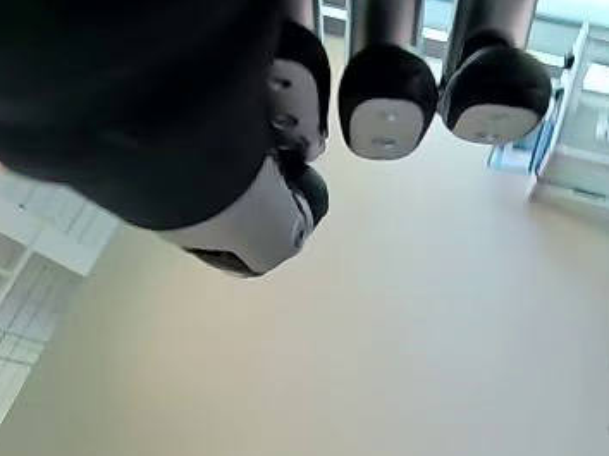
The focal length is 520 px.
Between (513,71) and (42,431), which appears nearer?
(513,71)

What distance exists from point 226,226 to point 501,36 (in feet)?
0.228

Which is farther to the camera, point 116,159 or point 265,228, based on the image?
point 265,228

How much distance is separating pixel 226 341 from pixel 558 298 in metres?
1.449

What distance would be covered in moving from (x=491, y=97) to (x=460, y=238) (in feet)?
7.643

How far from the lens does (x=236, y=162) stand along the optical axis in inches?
3.08

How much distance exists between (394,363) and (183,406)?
2.983ft

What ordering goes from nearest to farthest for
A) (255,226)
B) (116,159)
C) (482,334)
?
(116,159)
(255,226)
(482,334)

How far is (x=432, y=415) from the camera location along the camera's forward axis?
2.042 meters

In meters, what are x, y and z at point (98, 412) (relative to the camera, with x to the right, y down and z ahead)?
(-0.875, 0.788, 2.308)

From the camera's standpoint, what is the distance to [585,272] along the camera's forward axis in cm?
216.4

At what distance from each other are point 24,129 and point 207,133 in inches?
0.85

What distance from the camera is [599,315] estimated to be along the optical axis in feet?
6.817

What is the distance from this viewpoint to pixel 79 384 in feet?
7.798

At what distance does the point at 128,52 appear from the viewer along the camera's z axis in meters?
0.055

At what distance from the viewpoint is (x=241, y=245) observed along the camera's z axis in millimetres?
98

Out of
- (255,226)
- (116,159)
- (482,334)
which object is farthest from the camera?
(482,334)

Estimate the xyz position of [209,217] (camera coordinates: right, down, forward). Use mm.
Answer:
(-15, -2, 85)

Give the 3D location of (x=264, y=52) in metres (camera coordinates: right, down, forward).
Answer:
(-0.005, -0.023, 0.067)

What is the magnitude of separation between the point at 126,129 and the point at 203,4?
1.8cm

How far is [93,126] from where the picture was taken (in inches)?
2.49

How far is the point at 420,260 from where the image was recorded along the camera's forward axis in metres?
2.319

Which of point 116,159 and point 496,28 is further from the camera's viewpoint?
point 496,28
